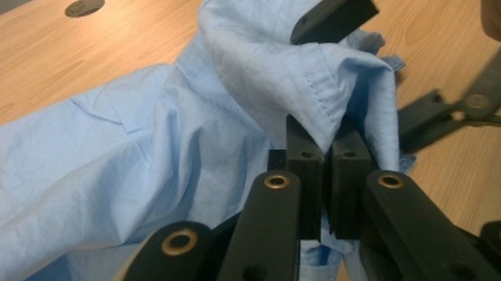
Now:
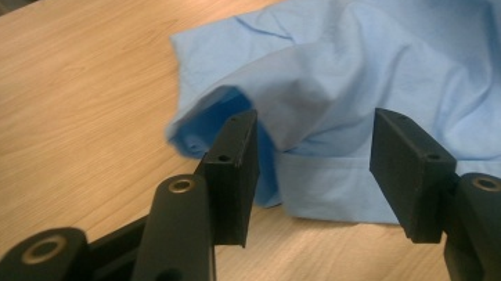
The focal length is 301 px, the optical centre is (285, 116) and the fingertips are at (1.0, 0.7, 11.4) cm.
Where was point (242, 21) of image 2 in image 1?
[79, 104]
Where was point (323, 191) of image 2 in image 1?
out of view
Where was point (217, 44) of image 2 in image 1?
[48, 137]
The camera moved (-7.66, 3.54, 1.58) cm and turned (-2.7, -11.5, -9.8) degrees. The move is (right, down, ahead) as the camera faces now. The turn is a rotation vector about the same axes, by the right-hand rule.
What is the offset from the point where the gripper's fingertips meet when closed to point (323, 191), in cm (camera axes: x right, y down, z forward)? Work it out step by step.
Match in image 1: out of view, so can't triangulate
Estimated depth ≈ 16.5 cm
Right of the camera = (x - centre x) · depth / focal length = (323 - 285) · 16.5 / 301 = 2.1 cm
Down from the camera = (y - centre y) · depth / focal length = (191 - 116) · 16.5 / 301 = 4.1 cm
Offset = (right, down, depth) - fingertips = (2.1, 4.1, 16.5) - (1.0, 0.7, 11.4) = (1.1, 3.4, 5.1) cm
Between the fingers? no
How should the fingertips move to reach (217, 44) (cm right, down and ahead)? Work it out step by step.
Match in image 1: (48, 137)
Lens distortion: small
Corrected for the turn = (48, 137) rotated by (2.7, 11.5, 9.8) degrees = (134, 90)
Parallax in x = 134 - 217 = -83 px
Pixels from centre = 134 - 285 = -151 px
Depth = (focal length · move right - pixels from centre · move ahead) / parallax = (301 · (-7.66) - (-151) · 1.58) / (-83) = (-2305.66 - (-238.58)) / (-83) = -2067.08 / (-83) = 24.9 cm
Right of the camera = (x - centre x) · depth / focal length = (217 - 285) · 24.9 / 301 = -5.6 cm
Down from the camera = (y - centre y) · depth / focal length = (44 - 116) · 24.9 / 301 = -6.0 cm
Offset = (right, down, depth) - fingertips = (-5.6, -6.0, 24.9) - (1.0, 0.7, 11.4) = (-6.6, -6.7, 13.5) cm
Between the fingers? no
